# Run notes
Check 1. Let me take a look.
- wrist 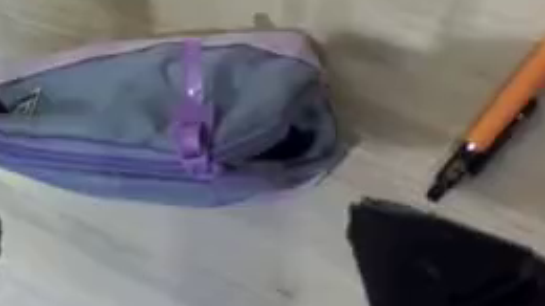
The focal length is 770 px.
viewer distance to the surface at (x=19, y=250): 50 cm
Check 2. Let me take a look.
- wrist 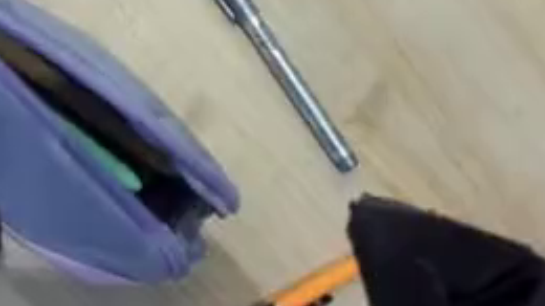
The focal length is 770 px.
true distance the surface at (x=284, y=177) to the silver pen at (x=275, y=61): 6 cm
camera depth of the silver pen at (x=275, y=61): 41 cm
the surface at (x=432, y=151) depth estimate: 45 cm
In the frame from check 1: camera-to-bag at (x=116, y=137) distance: 33 cm
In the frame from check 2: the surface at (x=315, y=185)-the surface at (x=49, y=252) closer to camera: The surface at (x=49, y=252)
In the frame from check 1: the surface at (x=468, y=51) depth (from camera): 36 cm
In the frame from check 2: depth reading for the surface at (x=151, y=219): 30 cm
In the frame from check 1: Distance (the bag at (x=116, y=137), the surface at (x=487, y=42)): 17 cm
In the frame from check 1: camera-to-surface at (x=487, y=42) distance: 36 cm
